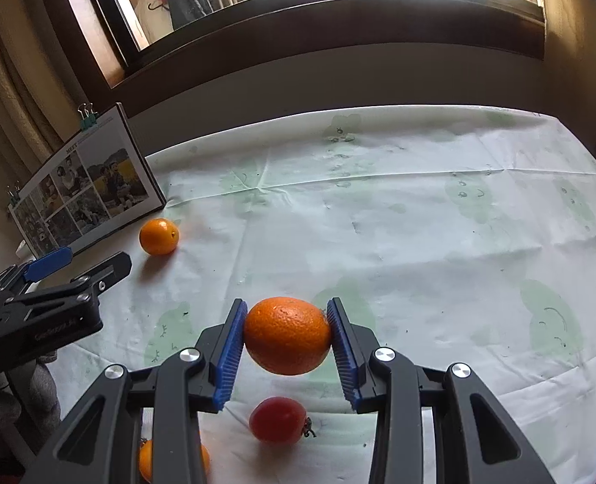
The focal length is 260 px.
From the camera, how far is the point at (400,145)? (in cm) about 24.4 cm
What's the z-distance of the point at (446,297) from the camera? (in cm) about 14.2 cm
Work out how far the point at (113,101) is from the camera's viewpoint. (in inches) about 21.2 in
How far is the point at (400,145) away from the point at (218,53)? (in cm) about 48.8 cm
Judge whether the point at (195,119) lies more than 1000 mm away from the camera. nope
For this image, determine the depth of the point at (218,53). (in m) about 0.461 m
